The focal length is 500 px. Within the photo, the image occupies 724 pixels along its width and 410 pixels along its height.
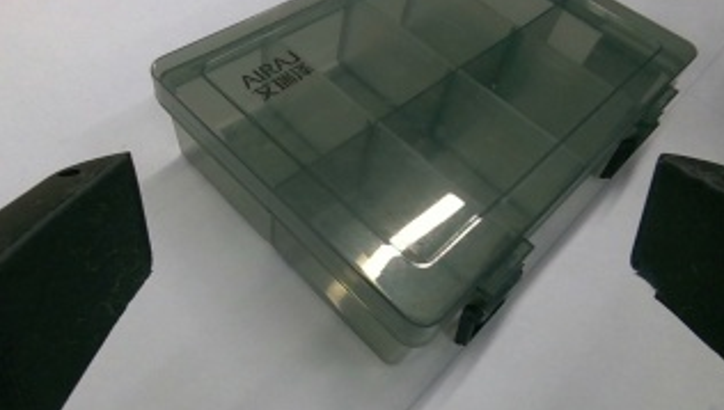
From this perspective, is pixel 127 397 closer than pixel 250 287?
Yes

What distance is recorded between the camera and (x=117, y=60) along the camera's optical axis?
0.239m

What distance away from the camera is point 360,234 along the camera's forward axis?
0.495 feet

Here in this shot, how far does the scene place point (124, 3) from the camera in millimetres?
264

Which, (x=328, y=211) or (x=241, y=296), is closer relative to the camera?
(x=328, y=211)

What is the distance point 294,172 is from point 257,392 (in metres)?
0.073

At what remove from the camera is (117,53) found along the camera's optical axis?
24.2 cm

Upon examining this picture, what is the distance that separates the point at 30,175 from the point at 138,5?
4.63 inches

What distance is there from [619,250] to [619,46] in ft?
0.328

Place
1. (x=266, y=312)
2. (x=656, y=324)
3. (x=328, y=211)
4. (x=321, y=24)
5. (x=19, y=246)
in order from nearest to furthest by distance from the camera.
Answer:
(x=19, y=246) → (x=328, y=211) → (x=266, y=312) → (x=656, y=324) → (x=321, y=24)

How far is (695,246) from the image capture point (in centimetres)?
7.9

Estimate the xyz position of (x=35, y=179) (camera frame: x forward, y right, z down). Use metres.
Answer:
(0.194, -0.129, -0.010)

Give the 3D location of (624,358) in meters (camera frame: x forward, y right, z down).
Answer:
(0.188, 0.100, 0.059)

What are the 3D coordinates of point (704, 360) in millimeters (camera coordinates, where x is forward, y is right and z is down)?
(193, 134, 61)

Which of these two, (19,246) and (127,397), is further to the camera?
(127,397)

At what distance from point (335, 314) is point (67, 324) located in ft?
0.392

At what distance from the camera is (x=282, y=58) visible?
193 mm

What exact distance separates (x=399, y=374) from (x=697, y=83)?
0.858 ft

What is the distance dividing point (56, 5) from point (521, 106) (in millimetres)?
243

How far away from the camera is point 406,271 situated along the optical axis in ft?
0.477

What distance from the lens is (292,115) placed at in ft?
0.579

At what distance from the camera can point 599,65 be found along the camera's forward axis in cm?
25.1

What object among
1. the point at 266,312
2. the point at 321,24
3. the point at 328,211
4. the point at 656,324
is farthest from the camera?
the point at 321,24
